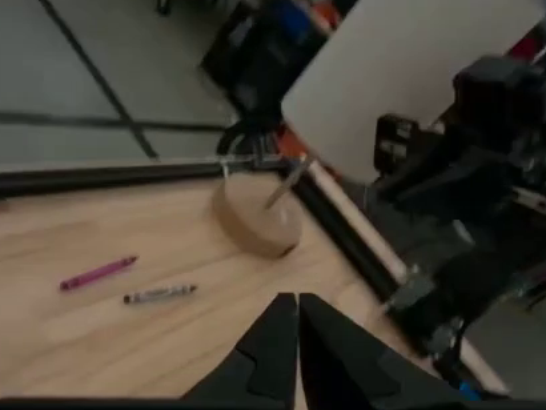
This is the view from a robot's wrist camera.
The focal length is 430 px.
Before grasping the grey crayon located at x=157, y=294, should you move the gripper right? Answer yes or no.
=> No
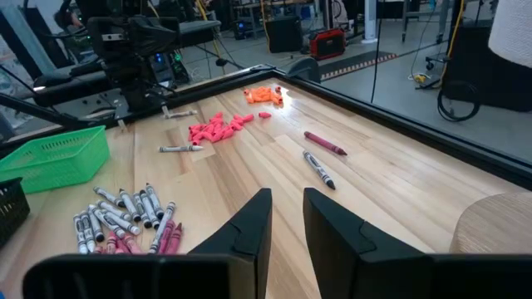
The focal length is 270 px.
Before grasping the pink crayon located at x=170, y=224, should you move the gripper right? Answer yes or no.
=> No
